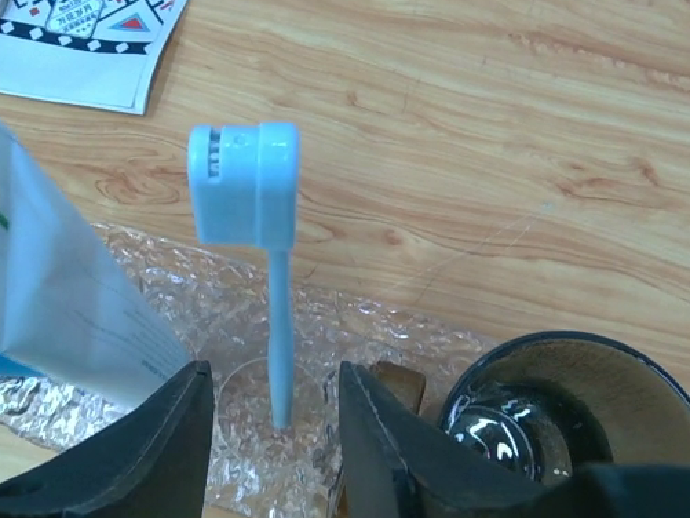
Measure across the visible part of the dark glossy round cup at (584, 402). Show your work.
True span ≈ 7.2 cm
Edge pixels: (439, 420), (684, 391)
Span in the image = √((684 - 439)² + (420 - 391)²) = 247 px
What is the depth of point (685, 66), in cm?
32.3
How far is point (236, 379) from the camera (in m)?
0.290
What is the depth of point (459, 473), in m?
0.079
